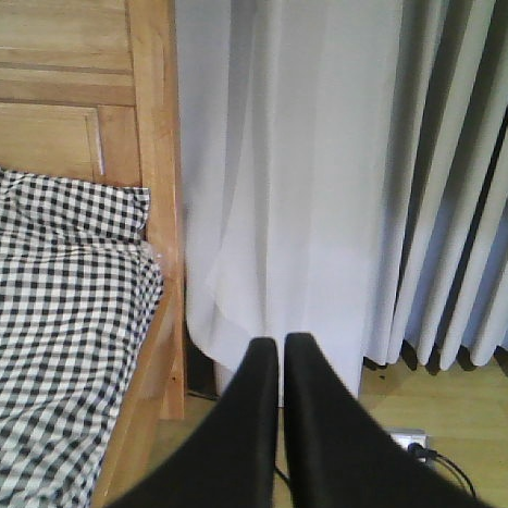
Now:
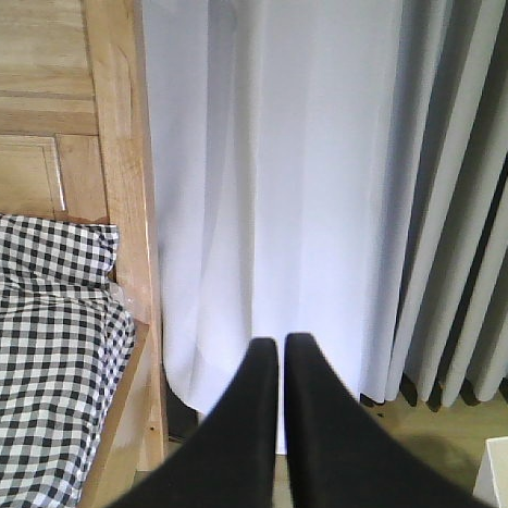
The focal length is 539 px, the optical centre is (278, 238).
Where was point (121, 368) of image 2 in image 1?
[152, 311]
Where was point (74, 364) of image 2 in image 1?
[115, 299]
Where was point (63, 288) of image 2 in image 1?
[102, 241]
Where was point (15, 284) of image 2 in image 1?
[61, 236]
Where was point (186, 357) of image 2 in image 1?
[206, 313]
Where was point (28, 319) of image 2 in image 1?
[75, 261]
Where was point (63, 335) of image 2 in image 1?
[106, 276]
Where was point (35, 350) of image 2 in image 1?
[82, 286]
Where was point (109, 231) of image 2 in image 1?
[141, 193]
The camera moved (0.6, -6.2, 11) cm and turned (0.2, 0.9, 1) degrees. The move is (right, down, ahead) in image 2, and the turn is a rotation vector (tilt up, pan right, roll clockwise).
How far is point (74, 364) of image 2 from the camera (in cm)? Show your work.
Match in image 1: (115, 299)
Lens distortion: small
Corrected for the turn = (115, 299) rotated by (-0.2, -0.9, -1) degrees = (107, 304)
Disparity in y = 304 - 364 = -60 px
Pixels from centre = 304 - 238 = 66 px
Depth = (focal length * move down - pixels from centre * move ahead) / disparity = (539 * (-6.2) - 66 * 11) / (-60) = (-3341.8 - 726) / (-60) = -4067.8 / (-60) = 67.8 cm
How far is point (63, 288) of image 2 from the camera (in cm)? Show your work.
Match in image 1: (102, 241)
Lens distortion: small
Corrected for the turn = (102, 241) rotated by (-0.2, -0.9, -1) degrees = (93, 246)
Disparity in y = 246 - 288 = -42 px
Pixels from centre = 246 - 238 = 8 px
Depth = (focal length * move down - pixels from centre * move ahead) / disparity = (539 * (-6.2) - 8 * 11) / (-42) = (-3341.8 - 88) / (-42) = -3429.8 / (-42) = 81.7 cm
